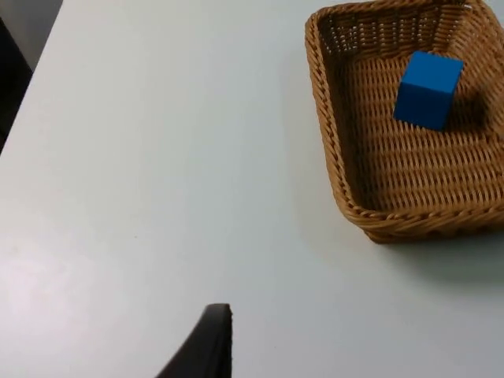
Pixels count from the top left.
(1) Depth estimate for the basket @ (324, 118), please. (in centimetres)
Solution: 44.5 centimetres
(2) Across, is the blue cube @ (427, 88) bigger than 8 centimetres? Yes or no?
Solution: no
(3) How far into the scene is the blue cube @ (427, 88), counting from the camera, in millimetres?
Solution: 457 millimetres
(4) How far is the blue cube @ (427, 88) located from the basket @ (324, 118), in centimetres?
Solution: 10.3 centimetres
